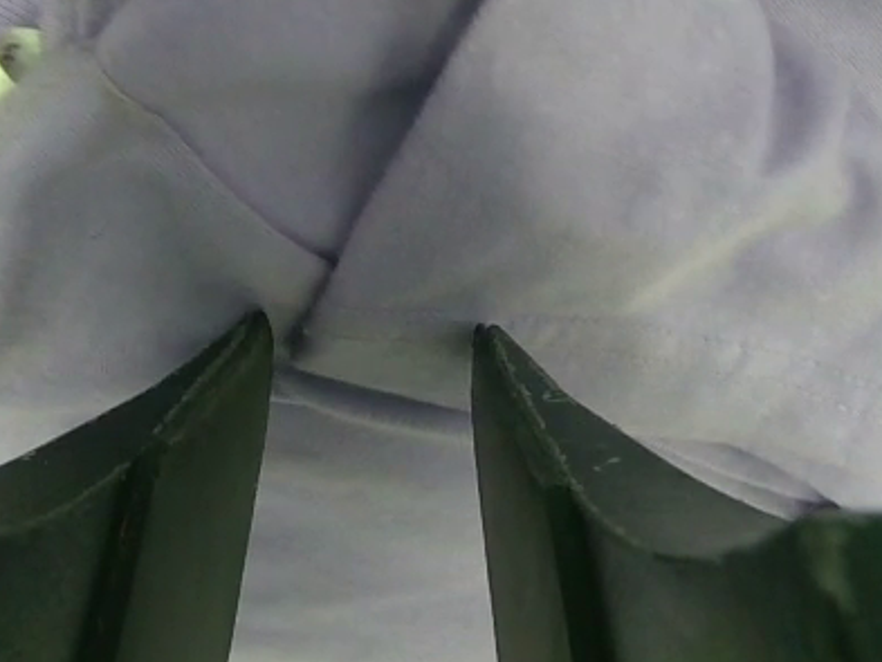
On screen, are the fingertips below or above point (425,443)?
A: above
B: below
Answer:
A
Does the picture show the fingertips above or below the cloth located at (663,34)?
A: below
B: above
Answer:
A
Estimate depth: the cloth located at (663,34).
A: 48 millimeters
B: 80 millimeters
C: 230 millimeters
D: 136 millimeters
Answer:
D
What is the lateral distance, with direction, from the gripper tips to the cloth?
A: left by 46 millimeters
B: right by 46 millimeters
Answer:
B
